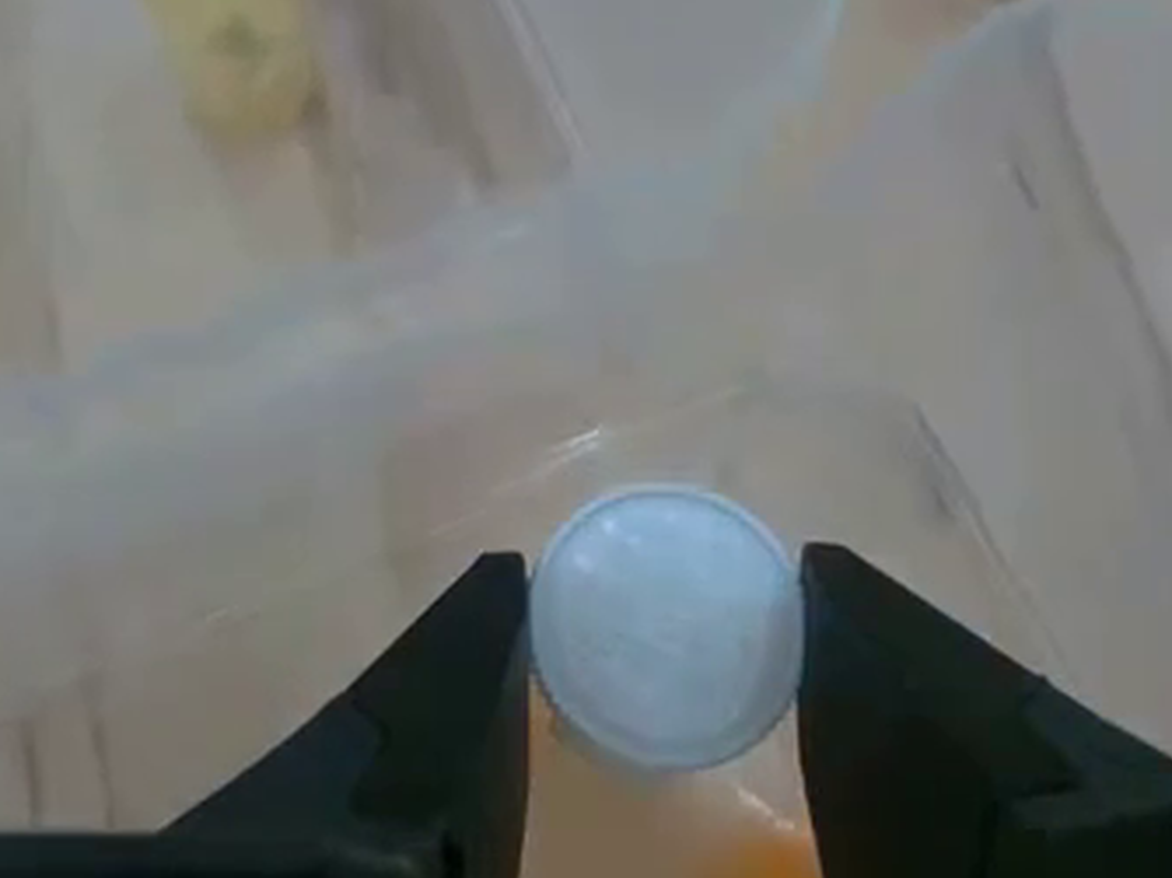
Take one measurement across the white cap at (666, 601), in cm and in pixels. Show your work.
True span ≈ 2.4 cm
Endpoints: (666, 487), (666, 767)
Span in the image = 767 - 487 = 280 px
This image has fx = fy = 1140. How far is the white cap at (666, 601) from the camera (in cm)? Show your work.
Depth = focal length * true span / span in the image = 1140 * 2.4 / 280 = 9.8 cm
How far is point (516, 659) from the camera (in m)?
0.088
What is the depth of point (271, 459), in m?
0.178
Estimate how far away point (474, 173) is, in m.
0.195
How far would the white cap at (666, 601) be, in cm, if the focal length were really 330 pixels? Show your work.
Depth = focal length * true span / span in the image = 330 * 2.4 / 280 = 2.8 cm
